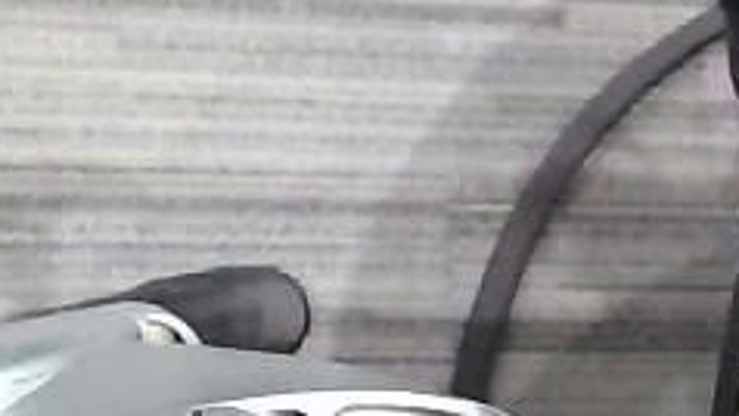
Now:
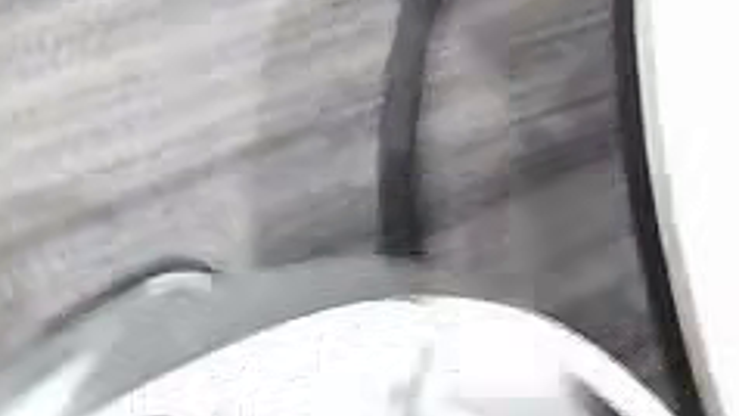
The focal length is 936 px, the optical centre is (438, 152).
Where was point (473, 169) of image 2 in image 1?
[573, 306]
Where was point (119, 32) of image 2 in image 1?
[316, 66]
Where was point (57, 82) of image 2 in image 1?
[250, 87]
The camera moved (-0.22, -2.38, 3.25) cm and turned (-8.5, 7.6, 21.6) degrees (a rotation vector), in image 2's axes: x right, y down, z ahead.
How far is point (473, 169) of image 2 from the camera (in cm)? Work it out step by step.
Same point in image 1: (573, 306)
Lens distortion: small
With the camera's turn undone = (573, 306) rotated by (8.5, -7.6, -21.6) degrees = (470, 132)
Disparity in y = 132 − 169 = -37 px
Pixels from centre = 132 − 152 = -20 px
Depth = (focal length × move down − pixels from centre × move ahead) / disparity = (936 × (-2.38) − (-20) × 3.25) / (-37) = (-2227.68 − (-65)) / (-37) = -2162.68 / (-37) = 58.5 cm
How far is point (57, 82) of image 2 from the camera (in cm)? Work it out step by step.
Same point in image 1: (250, 87)
Lens distortion: small
With the camera's turn undone = (250, 87) rotated by (8.5, -7.6, -21.6) degrees = (77, 46)
Disparity in y = 46 − 82 = -36 px
Pixels from centre = 46 − 152 = -106 px
Depth = (focal length × move down − pixels from centre × move ahead) / disparity = (936 × (-2.38) − (-106) × 3.25) / (-36) = (-2227.68 − (-344.5)) / (-36) = -1883.18 / (-36) = 52.3 cm
